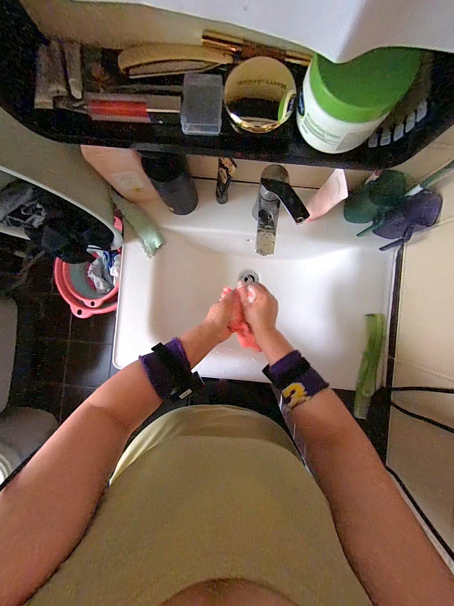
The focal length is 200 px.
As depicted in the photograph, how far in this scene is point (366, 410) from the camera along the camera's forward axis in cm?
52.1

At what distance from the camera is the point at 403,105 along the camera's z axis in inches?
8.51

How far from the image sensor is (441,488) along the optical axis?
37.5 centimetres

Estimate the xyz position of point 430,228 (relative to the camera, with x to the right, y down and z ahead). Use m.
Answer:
(0.442, -0.161, 0.441)

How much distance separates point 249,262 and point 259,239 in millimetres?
266

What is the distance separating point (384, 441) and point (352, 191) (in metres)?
0.608

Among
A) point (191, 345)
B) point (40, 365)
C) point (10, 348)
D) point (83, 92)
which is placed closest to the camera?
point (83, 92)

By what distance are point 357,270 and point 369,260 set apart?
33 millimetres

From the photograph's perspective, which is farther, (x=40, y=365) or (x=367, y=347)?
(x=40, y=365)

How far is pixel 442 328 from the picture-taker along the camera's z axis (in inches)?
15.57

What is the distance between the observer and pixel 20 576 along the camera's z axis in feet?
0.500

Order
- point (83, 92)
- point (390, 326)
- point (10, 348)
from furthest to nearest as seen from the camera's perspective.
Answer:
point (10, 348)
point (390, 326)
point (83, 92)

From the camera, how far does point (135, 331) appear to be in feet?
1.790

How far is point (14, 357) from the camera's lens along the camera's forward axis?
1.309 meters

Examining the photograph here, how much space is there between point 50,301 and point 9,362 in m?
0.442

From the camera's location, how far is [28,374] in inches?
54.45

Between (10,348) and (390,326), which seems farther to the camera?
(10,348)

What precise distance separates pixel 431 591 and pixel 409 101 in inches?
17.83

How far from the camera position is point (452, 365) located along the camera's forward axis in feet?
1.219

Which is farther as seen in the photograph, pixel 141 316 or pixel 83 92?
pixel 141 316

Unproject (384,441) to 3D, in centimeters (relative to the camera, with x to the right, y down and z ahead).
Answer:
(38.2, 33.7, 49.3)

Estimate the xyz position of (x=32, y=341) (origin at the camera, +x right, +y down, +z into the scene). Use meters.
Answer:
(-1.326, 0.261, 1.385)

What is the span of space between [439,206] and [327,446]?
0.522 m
